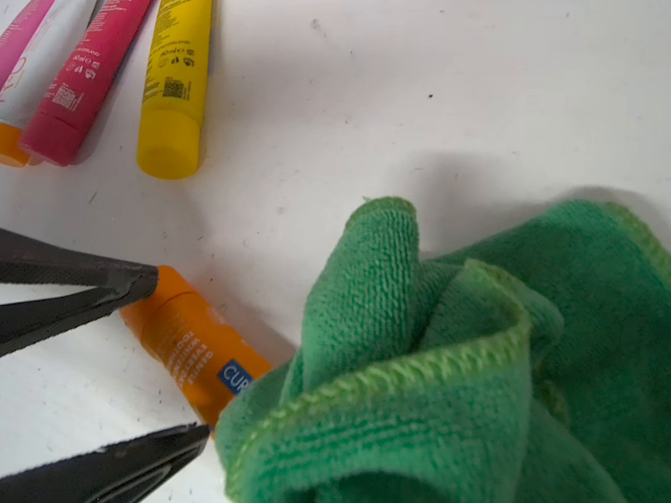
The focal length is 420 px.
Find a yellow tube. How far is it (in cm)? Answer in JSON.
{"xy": [178, 60], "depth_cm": 20.6}
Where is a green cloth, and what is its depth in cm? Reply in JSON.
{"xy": [414, 431], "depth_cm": 6.0}
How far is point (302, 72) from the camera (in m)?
0.19
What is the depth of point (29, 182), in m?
0.26
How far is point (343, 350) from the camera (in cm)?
7.1
